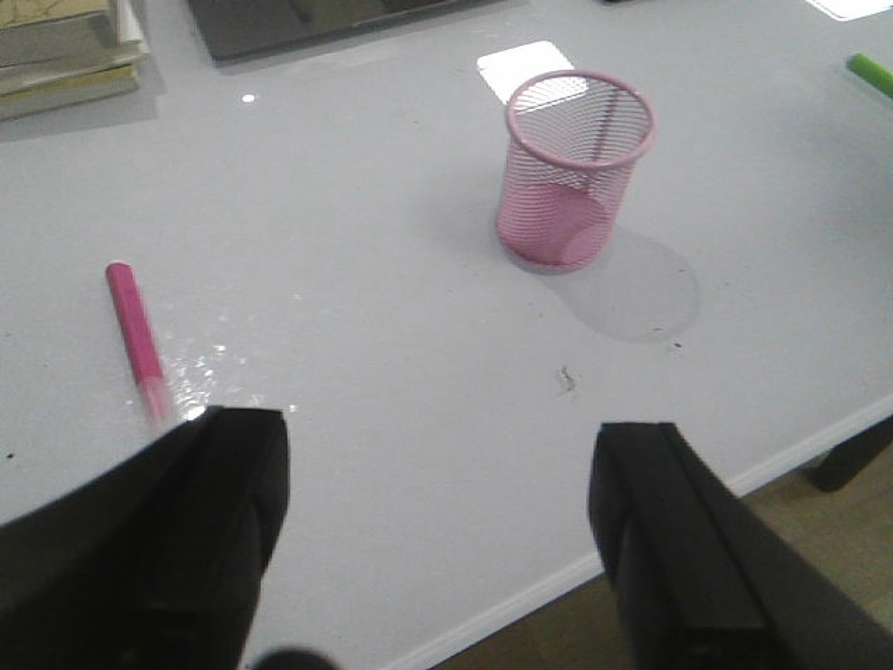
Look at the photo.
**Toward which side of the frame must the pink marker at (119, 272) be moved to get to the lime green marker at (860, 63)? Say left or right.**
right

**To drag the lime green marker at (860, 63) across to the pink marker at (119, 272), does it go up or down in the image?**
down

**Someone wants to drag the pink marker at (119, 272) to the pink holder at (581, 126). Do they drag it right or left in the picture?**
right

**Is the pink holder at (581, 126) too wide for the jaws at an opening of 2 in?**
Yes.

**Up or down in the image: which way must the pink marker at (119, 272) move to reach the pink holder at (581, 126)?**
up

